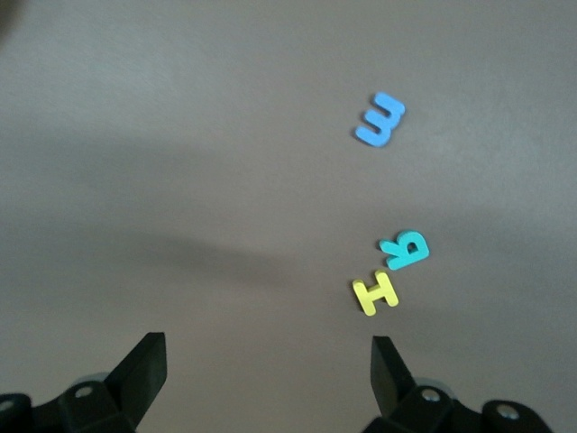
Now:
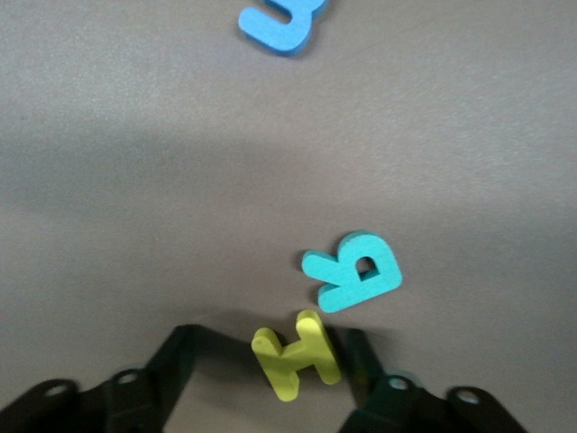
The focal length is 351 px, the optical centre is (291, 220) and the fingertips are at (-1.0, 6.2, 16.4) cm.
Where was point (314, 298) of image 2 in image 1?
[385, 263]
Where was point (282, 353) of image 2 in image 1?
[368, 292]
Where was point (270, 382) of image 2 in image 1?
[361, 305]
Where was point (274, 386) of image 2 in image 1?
[363, 307]
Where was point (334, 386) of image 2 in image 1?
[395, 307]
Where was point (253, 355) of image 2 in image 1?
[353, 292]
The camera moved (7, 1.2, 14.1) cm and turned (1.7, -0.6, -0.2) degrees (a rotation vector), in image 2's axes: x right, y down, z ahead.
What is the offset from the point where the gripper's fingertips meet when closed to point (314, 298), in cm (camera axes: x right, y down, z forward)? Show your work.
Same point in image 1: (385, 263)
Lens distortion: small
With the camera's turn undone = (385, 263) rotated by (-1.7, 0.6, 0.2) degrees = (389, 274)
Disparity in x = 389 - 314 = 75 px
Pixels from centre = 389 - 291 = 98 px
Depth = (focal length * move right - pixels from centre * move ahead) / disparity = (351 * 7 - 98 * 14.1) / 75 = (2457 - 1381.8) / 75 = 1075.2 / 75 = 14.3 cm
Right of the camera = (x - centre x) * depth / focal length = (314 - 291) * 14.3 / 351 = 0.9 cm
Down from the camera = (y - centre y) * depth / focal length = (298 - 220) * 14.3 / 351 = 3.2 cm
From the fingertips = (right, down, depth) - fingertips = (0.9, 3.2, 14.3) - (-1.0, 6.2, 16.4) = (1.9, -3.0, -2.1) cm
If I closed now, would that point be between the fingertips? no
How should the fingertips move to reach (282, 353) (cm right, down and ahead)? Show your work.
Same point in image 1: (368, 292)
Lens distortion: small
With the camera's turn undone = (368, 292) rotated by (-1.7, 0.6, 0.2) degrees = (372, 303)
Disparity in x = 372 - 282 = 90 px
Pixels from centre = 372 - 291 = 81 px
Depth = (focal length * move right - pixels from centre * move ahead) / disparity = (351 * 7 - 81 * 14.1) / 90 = (2457 - 1142.1) / 90 = 1314.9 / 90 = 14.6 cm
Right of the camera = (x - centre x) * depth / focal length = (282 - 291) * 14.6 / 351 = -0.4 cm
Down from the camera = (y - centre y) * depth / focal length = (353 - 220) * 14.6 / 351 = 5.5 cm
From the fingertips = (right, down, depth) - fingertips = (-0.4, 5.5, 14.6) - (-1.0, 6.2, 16.4) = (0.6, -0.7, -1.8) cm
If I closed now, would that point be between the fingertips? yes
